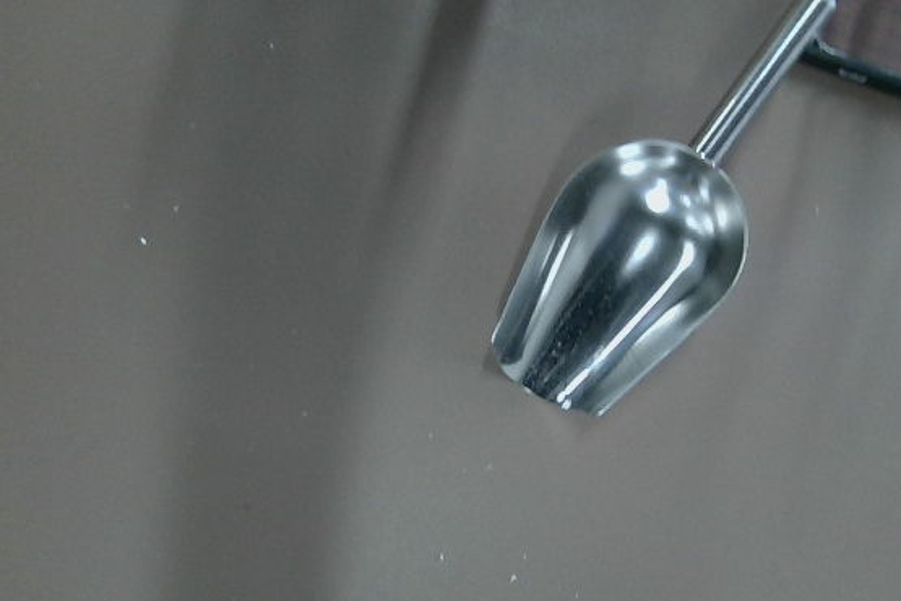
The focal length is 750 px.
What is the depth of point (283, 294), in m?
0.388
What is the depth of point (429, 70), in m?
0.386
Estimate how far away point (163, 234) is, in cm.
38.0
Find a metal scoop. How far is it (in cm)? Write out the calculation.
Location: (637, 252)
Edge pixels: (627, 143), (742, 257)
Size in the image = √((742 - 627)² + (257 - 143)²) = 162 px
Actual size ≈ 8.1 cm
Depth = focal length × actual size / size in the image = 750 × 8.1 / 162 = 37.5 cm
